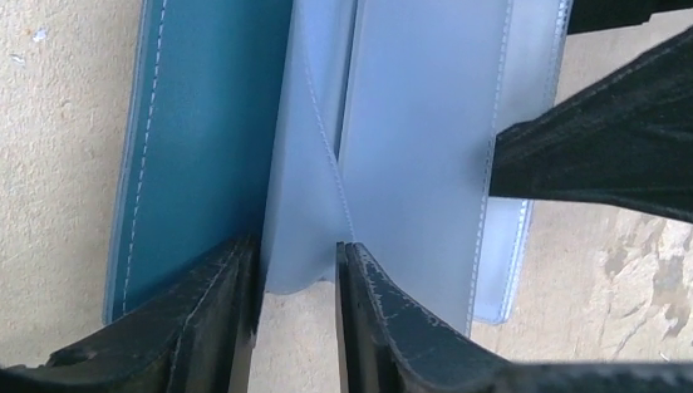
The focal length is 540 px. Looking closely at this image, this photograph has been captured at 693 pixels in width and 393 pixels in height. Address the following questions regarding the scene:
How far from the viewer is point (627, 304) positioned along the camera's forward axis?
27.5 centimetres

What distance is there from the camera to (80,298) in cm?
15.1

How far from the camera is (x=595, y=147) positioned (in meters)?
0.118

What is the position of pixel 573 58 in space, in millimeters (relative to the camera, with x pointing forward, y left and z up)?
(224, -93, 57)

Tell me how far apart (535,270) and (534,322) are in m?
0.024

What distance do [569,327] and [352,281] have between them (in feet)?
0.601

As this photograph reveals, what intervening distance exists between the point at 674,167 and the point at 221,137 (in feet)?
0.325

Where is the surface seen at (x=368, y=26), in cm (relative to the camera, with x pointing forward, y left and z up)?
(13.3, -0.5, 4.2)

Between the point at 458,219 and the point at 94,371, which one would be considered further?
the point at 458,219

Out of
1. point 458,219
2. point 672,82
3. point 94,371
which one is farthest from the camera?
point 458,219

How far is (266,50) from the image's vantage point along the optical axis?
0.416 feet

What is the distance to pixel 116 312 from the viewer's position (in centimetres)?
11.2

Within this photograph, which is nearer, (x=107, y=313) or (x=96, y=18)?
(x=107, y=313)

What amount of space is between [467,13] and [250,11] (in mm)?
49

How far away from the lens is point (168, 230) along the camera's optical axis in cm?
11.8

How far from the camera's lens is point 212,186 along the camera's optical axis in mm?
124

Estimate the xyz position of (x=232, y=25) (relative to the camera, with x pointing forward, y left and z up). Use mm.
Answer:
(117, 25, 38)

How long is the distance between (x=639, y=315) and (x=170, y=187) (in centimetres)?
25.7

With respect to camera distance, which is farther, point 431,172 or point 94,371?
point 431,172

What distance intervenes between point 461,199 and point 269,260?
4.8 centimetres

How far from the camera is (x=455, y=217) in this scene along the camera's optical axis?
12.5cm

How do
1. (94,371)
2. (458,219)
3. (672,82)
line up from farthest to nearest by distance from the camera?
(458,219) > (672,82) > (94,371)

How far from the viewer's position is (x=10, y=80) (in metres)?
0.132
